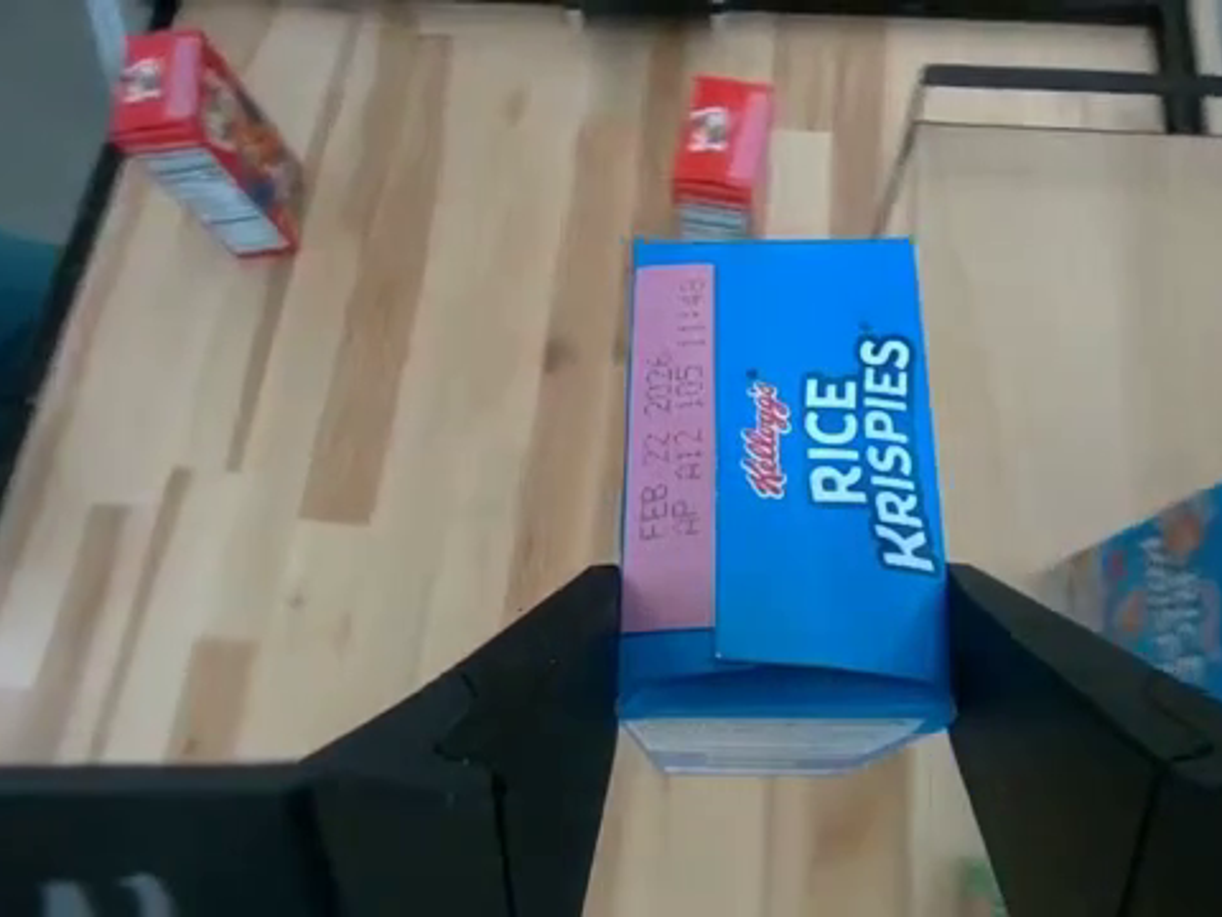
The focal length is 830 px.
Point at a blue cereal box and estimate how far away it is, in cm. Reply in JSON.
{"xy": [782, 678], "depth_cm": 9.6}
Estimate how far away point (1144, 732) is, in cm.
6.3
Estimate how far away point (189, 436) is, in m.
0.512
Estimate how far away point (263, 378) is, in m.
0.524
